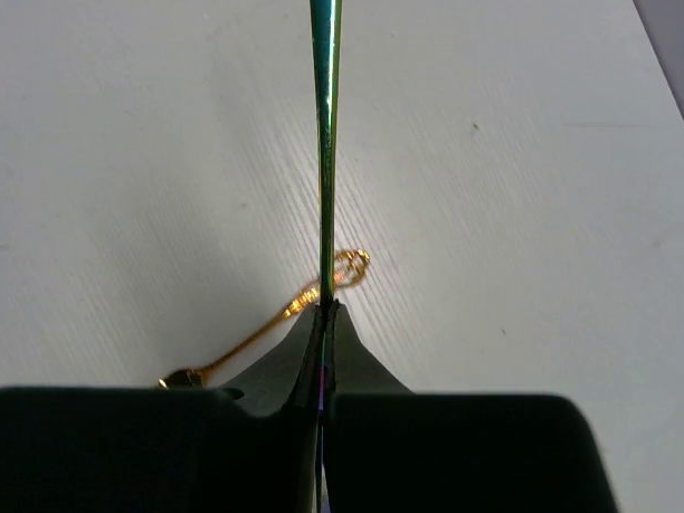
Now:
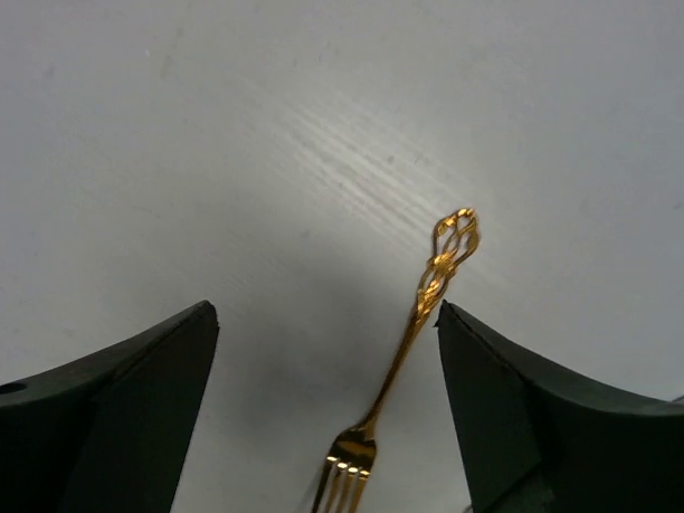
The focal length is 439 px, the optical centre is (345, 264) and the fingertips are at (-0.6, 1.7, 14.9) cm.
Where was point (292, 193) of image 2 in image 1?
[250, 171]
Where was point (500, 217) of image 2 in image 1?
[386, 272]
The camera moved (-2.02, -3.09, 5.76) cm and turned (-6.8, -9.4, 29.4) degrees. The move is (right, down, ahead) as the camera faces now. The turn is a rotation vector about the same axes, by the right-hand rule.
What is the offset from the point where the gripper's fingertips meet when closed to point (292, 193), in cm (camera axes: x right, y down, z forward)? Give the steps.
Same point in image 1: (250, 171)
Lens distortion: small
Without the rotation = (250, 171) rotated by (6.8, 9.4, -29.4) degrees = (273, 162)
Parallax in y = 162 - 193 = -31 px
Pixels from centre = 162 - 264 = -102 px
Depth = (focal length · move down - pixels from centre · move ahead) / parallax = (439 · (-3.09) - (-102) · 5.76) / (-31) = (-1356.51 - (-587.52)) / (-31) = -768.99 / (-31) = 24.8 cm
Right of the camera = (x - centre x) · depth / focal length = (292 - 345) · 24.8 / 439 = -3.0 cm
Down from the camera = (y - centre y) · depth / focal length = (193 - 264) · 24.8 / 439 = -4.0 cm
From the fingertips = (right, down, depth) - fingertips = (-3.0, -4.0, 24.8) - (-0.6, 1.7, 14.9) = (-2.4, -5.7, 9.9) cm
Between the fingers? no
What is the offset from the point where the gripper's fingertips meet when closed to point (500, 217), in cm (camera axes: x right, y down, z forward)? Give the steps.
Same point in image 1: (386, 272)
Lens distortion: small
Without the rotation = (386, 272) rotated by (6.8, 9.4, -29.4) degrees = (443, 181)
Parallax in x = 443 - 500 = -57 px
Pixels from centre = 443 - 345 = 98 px
Depth = (focal length · move right - pixels from centre · move ahead) / parallax = (439 · (-2.02) - 98 · 5.76) / (-57) = (-886.78 - 564.48) / (-57) = -1451.26 / (-57) = 25.5 cm
Right of the camera = (x - centre x) · depth / focal length = (500 - 345) · 25.5 / 439 = 9.0 cm
Down from the camera = (y - centre y) · depth / focal length = (217 - 264) · 25.5 / 439 = -2.7 cm
From the fingertips = (right, down, depth) - fingertips = (9.0, -2.7, 25.5) - (-0.6, 1.7, 14.9) = (9.6, -4.4, 10.6) cm
Between the fingers? no
